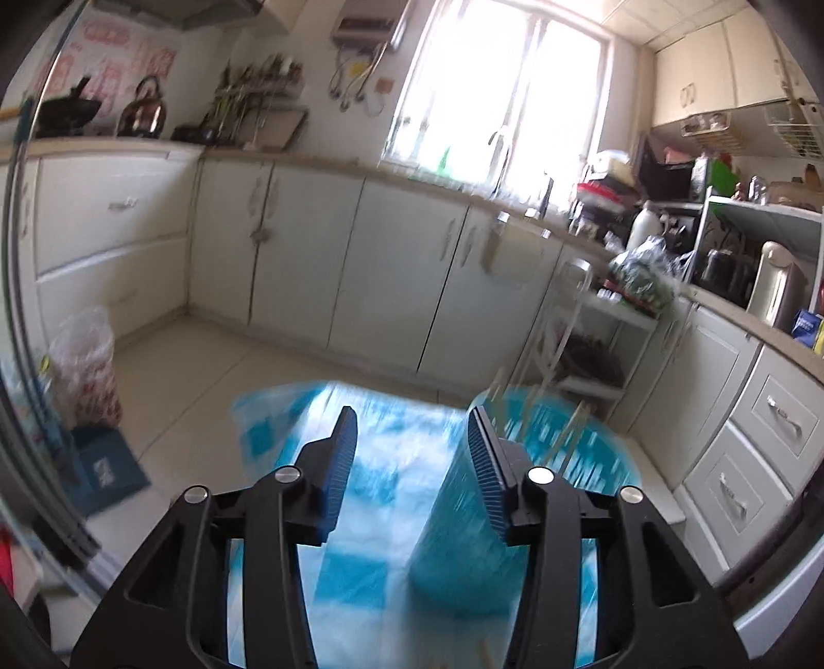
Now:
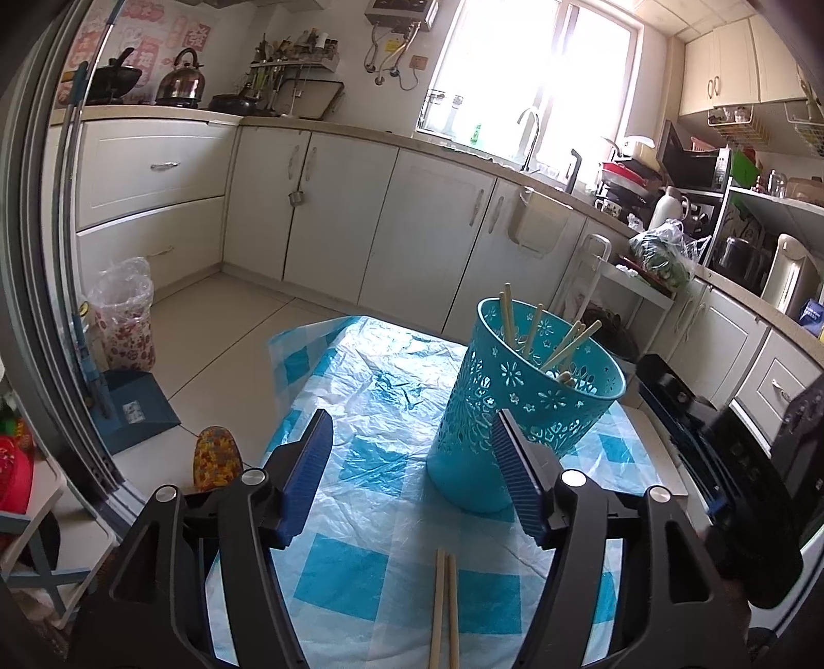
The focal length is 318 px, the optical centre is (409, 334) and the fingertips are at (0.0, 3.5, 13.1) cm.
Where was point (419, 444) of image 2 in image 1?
[399, 548]
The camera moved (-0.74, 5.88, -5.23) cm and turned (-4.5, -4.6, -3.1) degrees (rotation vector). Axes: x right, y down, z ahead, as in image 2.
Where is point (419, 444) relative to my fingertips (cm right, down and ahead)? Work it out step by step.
In image 1: (399, 548)
Lens distortion: too large to triangulate
Depth: about 30.0 cm
Right of the camera: about 0.9 cm
Down from the camera: about 10.9 cm
Offset = (right, down, depth) - fingertips = (0.9, 10.9, 30.0) - (0.0, 3.5, 13.1) = (0.9, 7.4, 16.9) cm
Between the fingers? no
